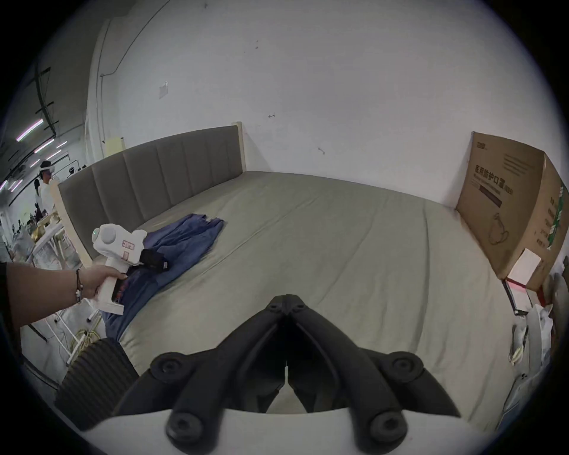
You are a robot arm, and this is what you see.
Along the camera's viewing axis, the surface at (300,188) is 84.6cm out.
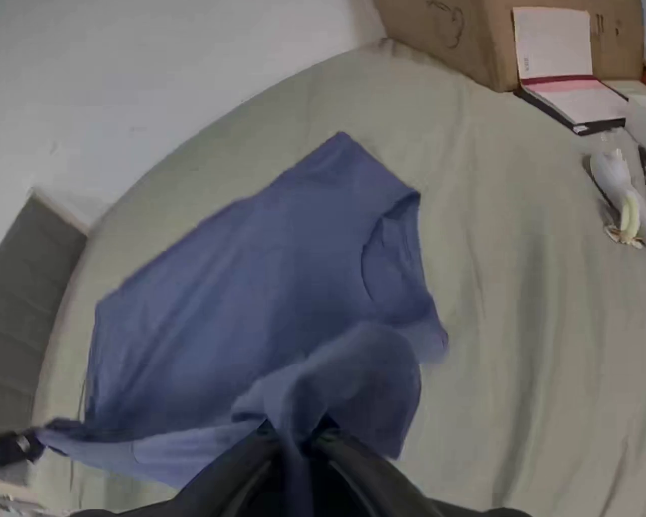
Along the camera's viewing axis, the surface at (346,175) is 39.9cm out.
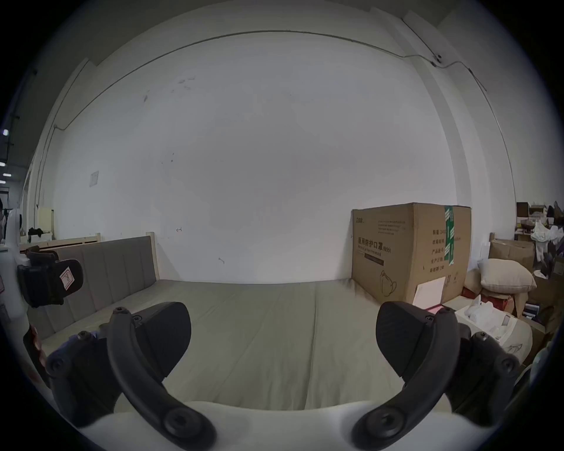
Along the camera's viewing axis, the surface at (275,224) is 111.4cm out.
